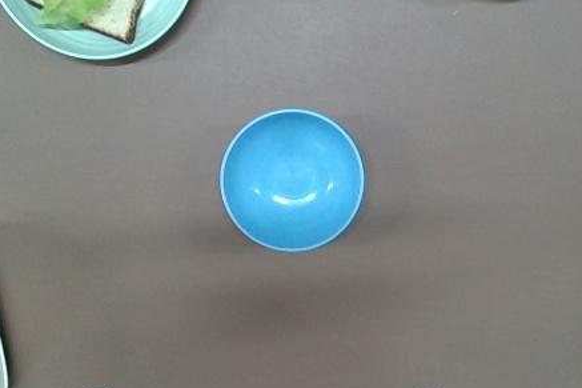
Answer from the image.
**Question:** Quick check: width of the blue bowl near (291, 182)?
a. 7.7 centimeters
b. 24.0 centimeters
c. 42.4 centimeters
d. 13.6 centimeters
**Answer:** d

